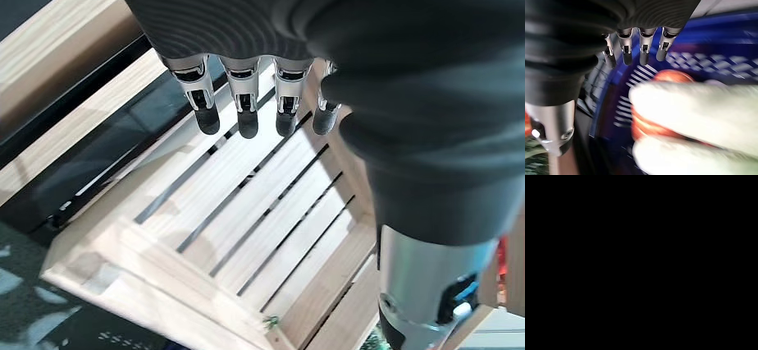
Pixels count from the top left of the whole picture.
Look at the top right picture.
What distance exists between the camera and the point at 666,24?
8.4cm

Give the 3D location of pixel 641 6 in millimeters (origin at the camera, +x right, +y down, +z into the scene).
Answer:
(3, -46, 61)

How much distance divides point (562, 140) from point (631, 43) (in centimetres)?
12.8

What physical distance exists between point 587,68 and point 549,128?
0.126 feet

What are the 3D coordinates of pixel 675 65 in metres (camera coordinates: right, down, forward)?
(0.098, -0.067, 0.284)

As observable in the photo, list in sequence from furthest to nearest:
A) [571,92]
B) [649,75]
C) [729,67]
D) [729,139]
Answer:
1. [649,75]
2. [729,67]
3. [729,139]
4. [571,92]

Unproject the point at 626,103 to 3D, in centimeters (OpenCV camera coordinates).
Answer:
(-3.0, 3.4, 37.1)

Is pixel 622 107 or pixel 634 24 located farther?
pixel 622 107

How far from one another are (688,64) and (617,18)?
23.2cm

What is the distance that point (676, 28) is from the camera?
0.304 feet

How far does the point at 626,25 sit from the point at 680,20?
3.9cm

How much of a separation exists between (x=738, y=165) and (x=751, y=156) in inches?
0.70

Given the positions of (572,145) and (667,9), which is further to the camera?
(572,145)

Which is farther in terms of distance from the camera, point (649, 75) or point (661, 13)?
point (649, 75)

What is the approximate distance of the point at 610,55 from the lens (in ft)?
0.495

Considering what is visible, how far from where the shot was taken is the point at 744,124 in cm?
14.0

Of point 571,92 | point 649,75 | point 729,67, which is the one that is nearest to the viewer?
point 571,92

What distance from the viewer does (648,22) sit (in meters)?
0.076

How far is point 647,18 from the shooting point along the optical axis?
7.2cm

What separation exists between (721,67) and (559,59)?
0.248 meters

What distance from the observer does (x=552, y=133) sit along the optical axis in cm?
6.5

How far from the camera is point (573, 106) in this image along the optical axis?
66 mm

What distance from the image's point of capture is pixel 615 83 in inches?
14.64
